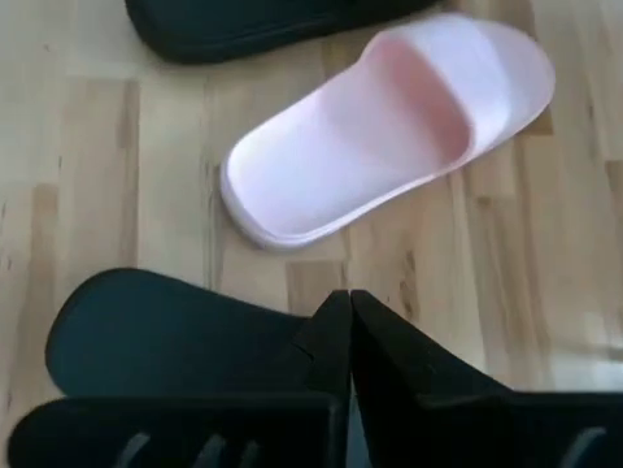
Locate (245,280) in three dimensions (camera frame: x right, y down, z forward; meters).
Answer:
(-0.040, 0.028, 0.257)

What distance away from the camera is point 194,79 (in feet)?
0.900

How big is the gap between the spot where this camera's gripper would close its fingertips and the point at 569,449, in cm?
7.4

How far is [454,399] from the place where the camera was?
0.181 feet

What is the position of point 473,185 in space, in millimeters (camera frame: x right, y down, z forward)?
(118, -35, 304)

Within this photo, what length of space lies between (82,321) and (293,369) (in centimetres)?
19.4

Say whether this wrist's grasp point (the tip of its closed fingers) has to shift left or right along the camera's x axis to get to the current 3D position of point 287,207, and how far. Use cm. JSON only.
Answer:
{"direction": "left", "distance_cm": 2.5}

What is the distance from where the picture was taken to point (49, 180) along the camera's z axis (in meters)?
0.244

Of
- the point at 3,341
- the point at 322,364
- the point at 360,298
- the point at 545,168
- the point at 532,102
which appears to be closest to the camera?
the point at 322,364

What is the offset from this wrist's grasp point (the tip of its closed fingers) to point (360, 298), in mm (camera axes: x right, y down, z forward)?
(0, -4, -10)

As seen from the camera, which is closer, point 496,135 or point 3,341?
point 3,341

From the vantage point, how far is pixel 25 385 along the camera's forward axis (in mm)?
223

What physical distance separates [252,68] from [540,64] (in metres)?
0.205

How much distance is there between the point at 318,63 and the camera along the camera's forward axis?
29.6cm

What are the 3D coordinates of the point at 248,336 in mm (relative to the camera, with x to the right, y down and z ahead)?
(-36, 58, 238)

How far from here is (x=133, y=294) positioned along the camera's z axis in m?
0.227

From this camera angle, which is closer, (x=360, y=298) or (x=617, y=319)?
(x=360, y=298)

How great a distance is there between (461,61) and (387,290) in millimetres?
147

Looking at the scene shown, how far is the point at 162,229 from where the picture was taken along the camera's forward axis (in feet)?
0.826

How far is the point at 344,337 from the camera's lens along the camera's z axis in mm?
77

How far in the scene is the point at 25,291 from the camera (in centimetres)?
23.1

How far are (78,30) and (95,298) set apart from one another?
0.565 feet

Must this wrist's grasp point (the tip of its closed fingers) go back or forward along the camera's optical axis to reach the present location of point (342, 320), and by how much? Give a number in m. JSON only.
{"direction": "back", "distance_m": 0.025}

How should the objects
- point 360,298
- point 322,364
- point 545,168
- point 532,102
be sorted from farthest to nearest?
point 545,168 → point 532,102 → point 360,298 → point 322,364

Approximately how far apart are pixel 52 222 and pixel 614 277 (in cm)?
38.9

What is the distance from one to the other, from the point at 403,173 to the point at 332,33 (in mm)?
115

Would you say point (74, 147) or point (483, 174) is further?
point (483, 174)
